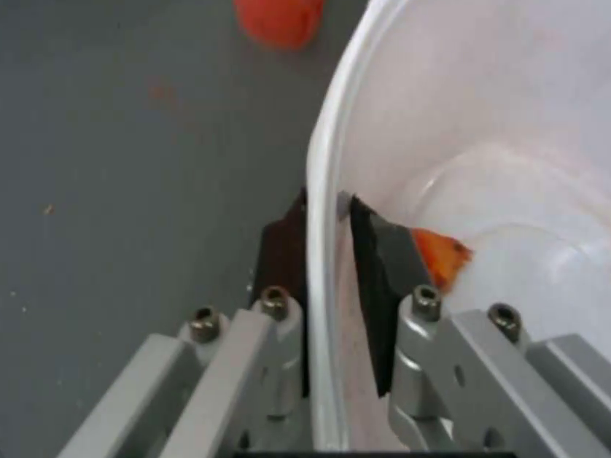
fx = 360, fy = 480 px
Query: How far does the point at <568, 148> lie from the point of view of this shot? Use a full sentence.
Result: The point at <568, 148> is at a depth of 175 millimetres.
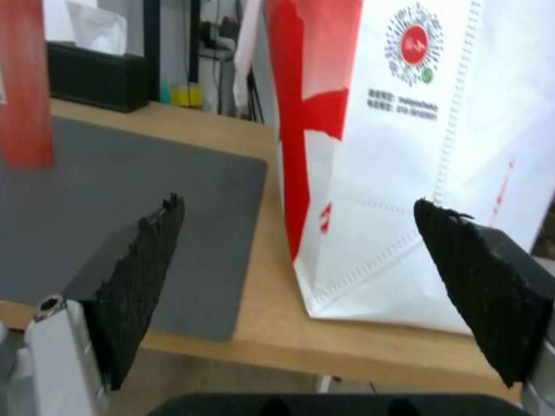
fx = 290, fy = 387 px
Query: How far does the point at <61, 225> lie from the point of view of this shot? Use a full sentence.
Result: The point at <61, 225> is at a depth of 323 millimetres.
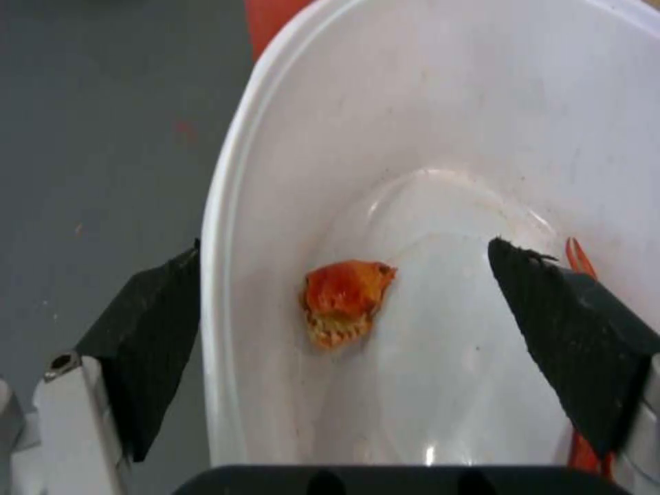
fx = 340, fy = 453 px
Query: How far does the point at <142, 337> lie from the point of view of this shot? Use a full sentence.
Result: The point at <142, 337> is at a depth of 79 millimetres.
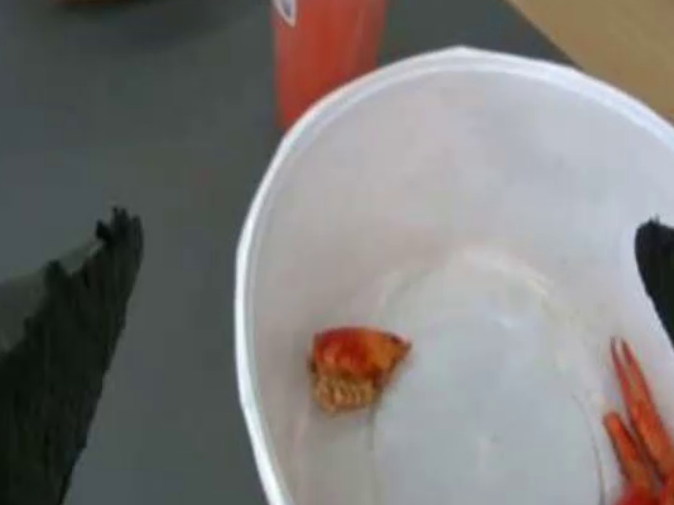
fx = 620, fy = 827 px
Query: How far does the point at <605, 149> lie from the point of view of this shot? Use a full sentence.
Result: The point at <605, 149> is at a depth of 296 millimetres.
